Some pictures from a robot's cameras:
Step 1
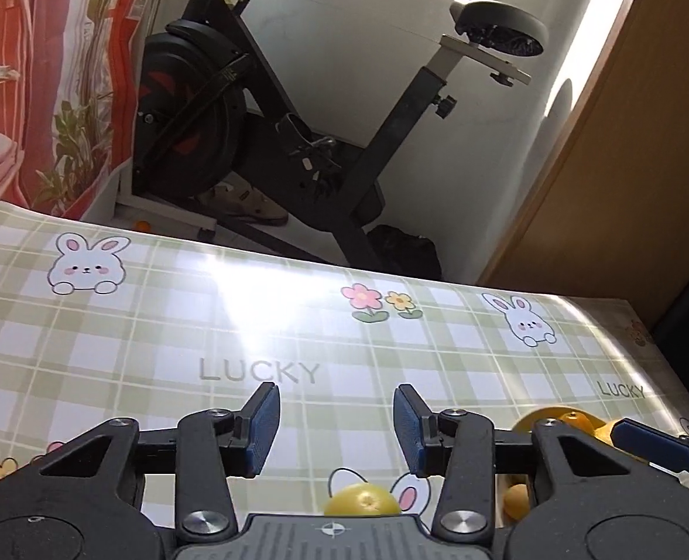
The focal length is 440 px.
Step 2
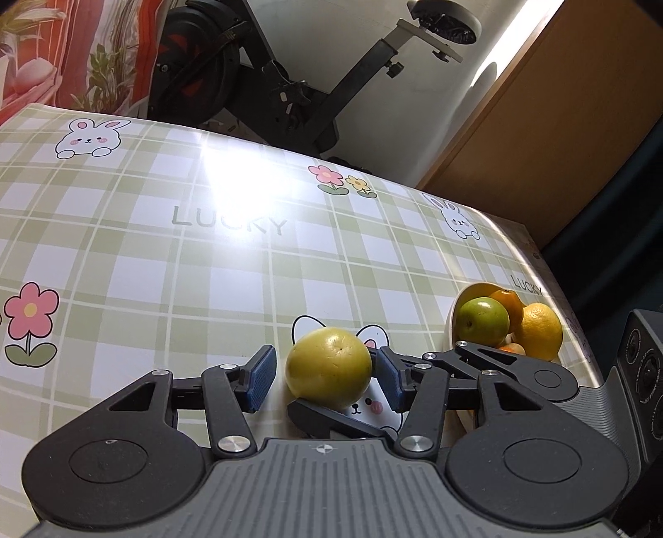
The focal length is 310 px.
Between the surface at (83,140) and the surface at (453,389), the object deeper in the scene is the surface at (83,140).
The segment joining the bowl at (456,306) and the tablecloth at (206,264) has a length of 18.9 cm.
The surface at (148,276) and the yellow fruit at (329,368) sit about 12.1 cm from each other.
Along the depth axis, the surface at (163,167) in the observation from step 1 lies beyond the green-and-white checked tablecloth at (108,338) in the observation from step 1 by 80.6 cm.
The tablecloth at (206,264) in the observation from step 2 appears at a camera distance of 19.2 cm.
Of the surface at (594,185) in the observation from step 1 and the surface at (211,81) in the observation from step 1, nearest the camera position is the surface at (594,185) in the observation from step 1.
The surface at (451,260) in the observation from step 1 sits 125.5 cm from the camera.
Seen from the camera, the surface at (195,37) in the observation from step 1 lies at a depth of 88.1 cm.
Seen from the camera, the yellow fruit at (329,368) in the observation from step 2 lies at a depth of 14.0 cm.
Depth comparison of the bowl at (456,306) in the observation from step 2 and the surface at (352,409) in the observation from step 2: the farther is the bowl at (456,306) in the observation from step 2.
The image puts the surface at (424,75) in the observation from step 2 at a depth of 89.2 cm.
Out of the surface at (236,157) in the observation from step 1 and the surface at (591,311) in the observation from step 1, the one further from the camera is the surface at (236,157) in the observation from step 1.
